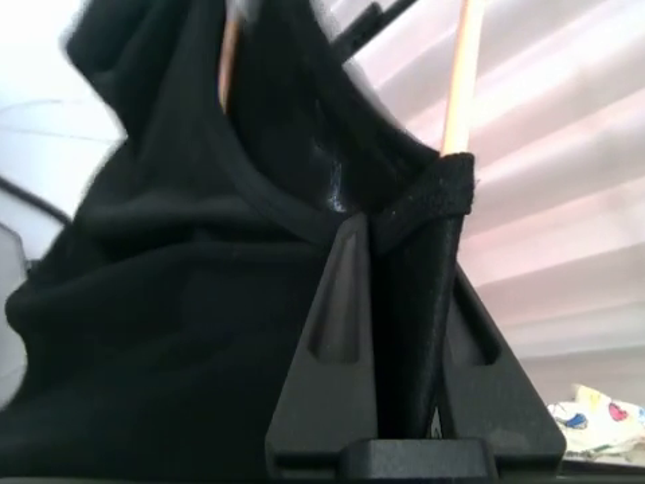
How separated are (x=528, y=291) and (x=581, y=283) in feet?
0.430

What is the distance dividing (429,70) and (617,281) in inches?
30.15

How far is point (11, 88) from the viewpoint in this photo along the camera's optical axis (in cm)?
104.7

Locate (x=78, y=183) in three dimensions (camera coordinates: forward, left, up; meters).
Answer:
(1.077, 0.586, 0.142)

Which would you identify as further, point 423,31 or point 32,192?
point 423,31

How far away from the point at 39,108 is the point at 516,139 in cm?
117.4

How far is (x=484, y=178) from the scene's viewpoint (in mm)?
1149

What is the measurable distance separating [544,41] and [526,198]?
37.8cm

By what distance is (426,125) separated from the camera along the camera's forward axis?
1301 mm

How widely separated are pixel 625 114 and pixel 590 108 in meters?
0.077

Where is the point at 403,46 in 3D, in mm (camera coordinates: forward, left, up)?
(1313, -253, 603)

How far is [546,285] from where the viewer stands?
102.6cm

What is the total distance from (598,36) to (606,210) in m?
0.383

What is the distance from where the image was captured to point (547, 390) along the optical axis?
102.0 centimetres

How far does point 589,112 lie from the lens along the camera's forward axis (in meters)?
0.929

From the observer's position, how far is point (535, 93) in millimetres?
1024

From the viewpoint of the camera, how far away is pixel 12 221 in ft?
3.224

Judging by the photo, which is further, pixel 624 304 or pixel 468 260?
pixel 468 260

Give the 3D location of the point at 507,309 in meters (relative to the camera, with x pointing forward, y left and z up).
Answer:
(1.112, -0.490, -0.179)

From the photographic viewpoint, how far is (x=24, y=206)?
100.4 cm
